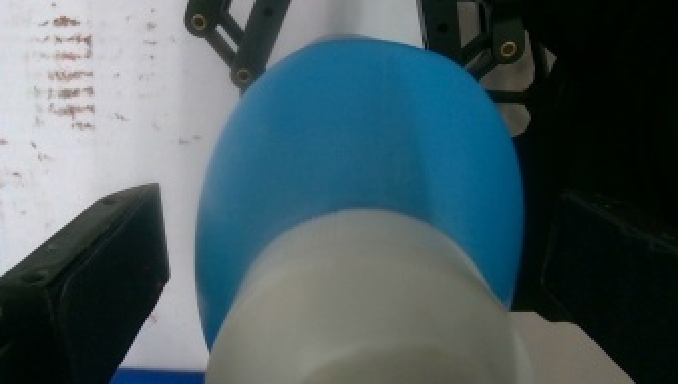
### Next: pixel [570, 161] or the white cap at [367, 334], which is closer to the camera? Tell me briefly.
That would be the white cap at [367, 334].

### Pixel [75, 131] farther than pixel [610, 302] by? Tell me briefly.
Estimated 303 mm.

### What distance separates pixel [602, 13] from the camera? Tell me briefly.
Estimated at 514 mm.

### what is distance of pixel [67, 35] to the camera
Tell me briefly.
Around 362 mm.

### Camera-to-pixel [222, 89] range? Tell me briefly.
The camera is 385 mm from pixel [222, 89].

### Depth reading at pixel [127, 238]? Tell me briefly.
It's about 80 mm away.

